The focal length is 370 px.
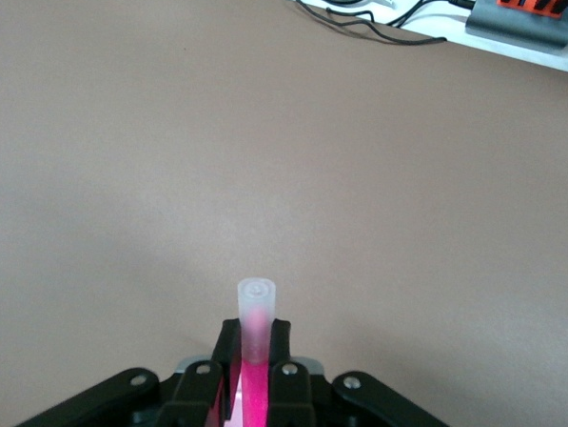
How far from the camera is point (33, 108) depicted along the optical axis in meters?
0.434

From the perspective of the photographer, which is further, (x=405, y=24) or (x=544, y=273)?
(x=405, y=24)

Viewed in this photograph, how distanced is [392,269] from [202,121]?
0.809ft

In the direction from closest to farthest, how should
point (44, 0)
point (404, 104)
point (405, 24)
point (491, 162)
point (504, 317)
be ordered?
point (504, 317)
point (491, 162)
point (404, 104)
point (405, 24)
point (44, 0)

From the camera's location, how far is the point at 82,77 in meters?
0.433

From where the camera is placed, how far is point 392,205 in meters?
0.347

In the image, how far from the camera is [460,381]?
0.308m

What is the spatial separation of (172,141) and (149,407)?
0.330 meters

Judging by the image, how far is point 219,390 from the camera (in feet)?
0.356

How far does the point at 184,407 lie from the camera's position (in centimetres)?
9.1

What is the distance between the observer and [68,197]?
40.1cm

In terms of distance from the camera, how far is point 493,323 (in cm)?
31.3

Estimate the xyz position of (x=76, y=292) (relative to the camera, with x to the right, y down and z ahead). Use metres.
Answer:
(-0.216, 0.082, 0.377)

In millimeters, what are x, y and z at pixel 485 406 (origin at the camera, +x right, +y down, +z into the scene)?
(166, 159, 302)

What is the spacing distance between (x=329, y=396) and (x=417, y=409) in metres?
0.026

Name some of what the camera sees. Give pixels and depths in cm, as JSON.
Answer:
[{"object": "marker", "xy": [255, 385], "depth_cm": 15.8}]

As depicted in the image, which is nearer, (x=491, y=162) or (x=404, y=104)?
(x=491, y=162)

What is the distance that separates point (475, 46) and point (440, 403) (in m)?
0.343
